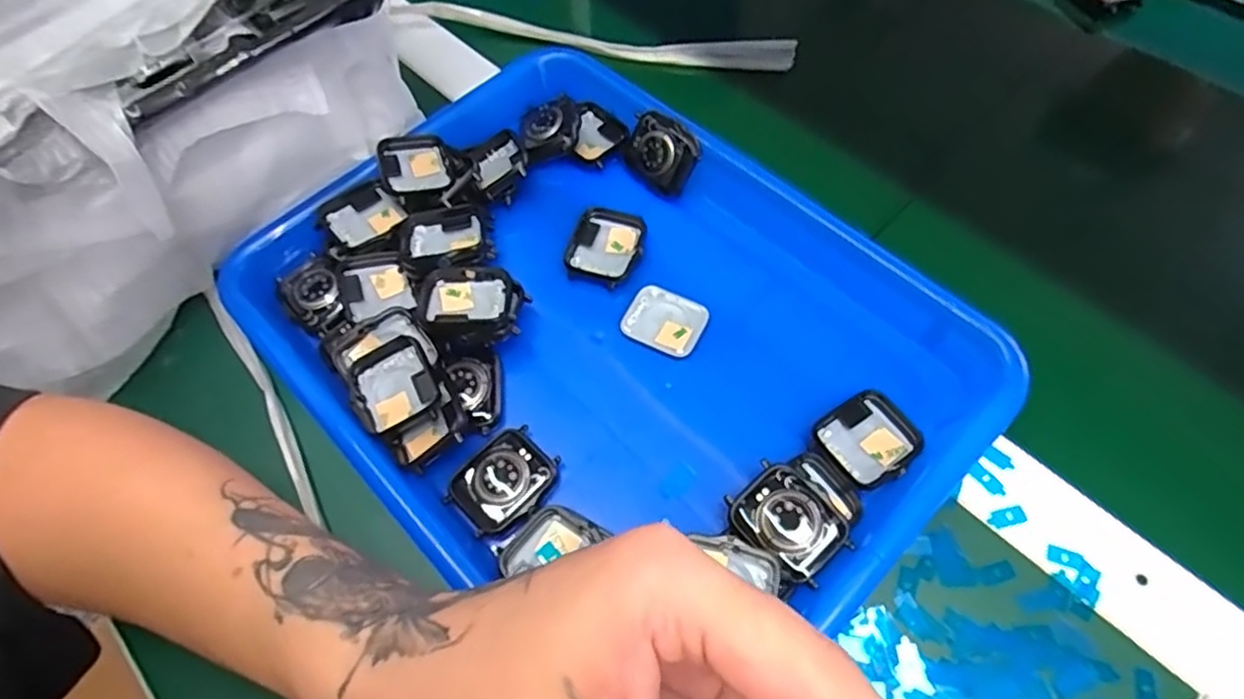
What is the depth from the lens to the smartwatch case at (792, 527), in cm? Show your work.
Opposite edges: (755, 476), (838, 550)
Physical size across the line of sight ~ 4.6 cm
Apparent size = sqrt((838 - 755)**2 + (550 - 476)**2) = 111 px
Focal length ~ 660 px
Distance from the camera = focal length * physical size / apparent size = 660 * 4.6 / 111 = 27.4 cm
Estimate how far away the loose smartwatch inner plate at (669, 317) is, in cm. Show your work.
Opposite edges: (629, 306), (700, 338)
Physical size across the line of sight ~ 4.0 cm
Apparent size = sqrt((700 - 629)**2 + (338 - 306)**2) = 78 px
Distance from the camera = focal length * physical size / apparent size = 660 * 4.0 / 78 = 33.8 cm
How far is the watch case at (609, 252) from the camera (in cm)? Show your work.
Opposite edges: (616, 211), (594, 280)
Physical size across the line of sight ~ 3.9 cm
Apparent size = sqrt((616 - 594)**2 + (280 - 211)**2) = 72 px
Distance from the camera = focal length * physical size / apparent size = 660 * 3.9 / 72 = 35.8 cm
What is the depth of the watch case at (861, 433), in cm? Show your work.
Opposite edges: (836, 407), (902, 473)
Physical size across the line of sight ~ 4.2 cm
Apparent size = sqrt((902 - 836)**2 + (473 - 407)**2) = 93 px
Distance from the camera = focal length * physical size / apparent size = 660 * 4.2 / 93 = 29.8 cm
